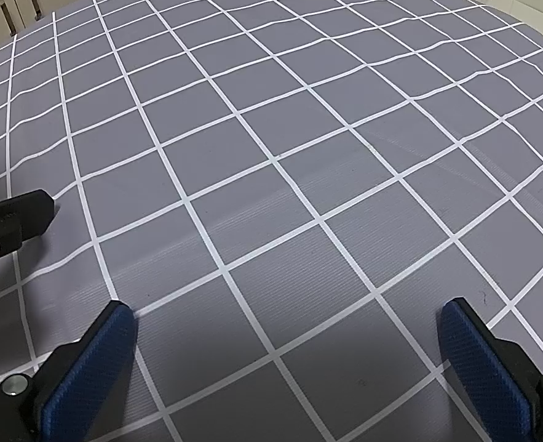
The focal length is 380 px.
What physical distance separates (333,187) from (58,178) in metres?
0.118

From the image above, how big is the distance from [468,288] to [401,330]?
3.0 cm

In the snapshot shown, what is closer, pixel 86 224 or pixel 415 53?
pixel 86 224

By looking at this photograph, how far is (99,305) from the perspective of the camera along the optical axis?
0.385ft

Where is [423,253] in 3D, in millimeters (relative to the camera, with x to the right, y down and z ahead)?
(53, 12, 125)

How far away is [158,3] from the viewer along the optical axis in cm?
23.9

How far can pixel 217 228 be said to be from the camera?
0.134 metres

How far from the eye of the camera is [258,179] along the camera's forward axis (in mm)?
145

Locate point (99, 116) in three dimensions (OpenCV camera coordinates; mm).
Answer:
(-86, -51, 170)

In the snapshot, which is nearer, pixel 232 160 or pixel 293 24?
pixel 232 160

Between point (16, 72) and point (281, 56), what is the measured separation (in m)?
0.183

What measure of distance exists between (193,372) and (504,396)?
85mm

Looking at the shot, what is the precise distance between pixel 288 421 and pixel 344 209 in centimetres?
7.6

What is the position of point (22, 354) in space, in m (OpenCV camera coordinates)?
(-0.087, 0.048, 0.106)

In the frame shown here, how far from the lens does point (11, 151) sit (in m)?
0.161

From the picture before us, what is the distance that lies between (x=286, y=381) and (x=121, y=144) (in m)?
0.120

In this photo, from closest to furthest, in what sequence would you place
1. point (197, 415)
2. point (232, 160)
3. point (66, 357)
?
point (66, 357), point (197, 415), point (232, 160)

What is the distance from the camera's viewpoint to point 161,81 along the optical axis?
0.599ft

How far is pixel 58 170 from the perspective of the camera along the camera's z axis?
151 mm

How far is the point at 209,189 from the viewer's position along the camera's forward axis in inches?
5.63

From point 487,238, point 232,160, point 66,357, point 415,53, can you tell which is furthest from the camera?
point 415,53

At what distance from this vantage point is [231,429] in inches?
3.80

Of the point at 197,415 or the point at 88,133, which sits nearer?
the point at 197,415
